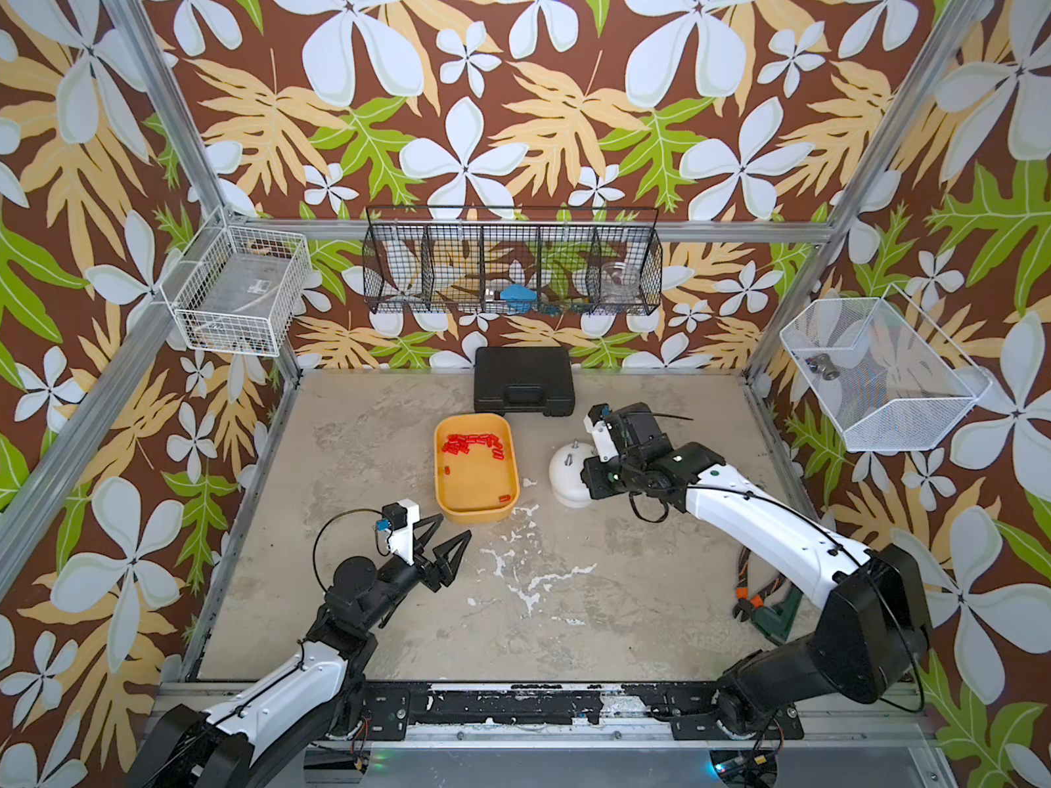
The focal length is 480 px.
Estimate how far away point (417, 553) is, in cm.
73.2
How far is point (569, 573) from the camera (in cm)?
90.3
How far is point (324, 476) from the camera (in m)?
1.040
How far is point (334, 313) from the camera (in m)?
1.126
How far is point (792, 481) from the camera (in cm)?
108.5
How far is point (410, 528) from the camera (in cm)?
70.6
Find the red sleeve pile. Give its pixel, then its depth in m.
(459, 442), 1.081 m
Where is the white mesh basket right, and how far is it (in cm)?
(888, 378), 82.9 cm
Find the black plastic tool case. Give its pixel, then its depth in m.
(508, 378), 1.162 m
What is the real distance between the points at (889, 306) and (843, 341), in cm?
13.5
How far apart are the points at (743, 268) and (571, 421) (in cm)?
49.7
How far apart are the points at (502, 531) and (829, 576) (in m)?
0.595
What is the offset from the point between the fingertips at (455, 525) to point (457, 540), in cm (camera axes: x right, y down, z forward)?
0.8, 1.3, -5.1
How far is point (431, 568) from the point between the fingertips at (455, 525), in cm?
10.3
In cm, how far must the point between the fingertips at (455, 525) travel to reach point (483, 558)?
16.1
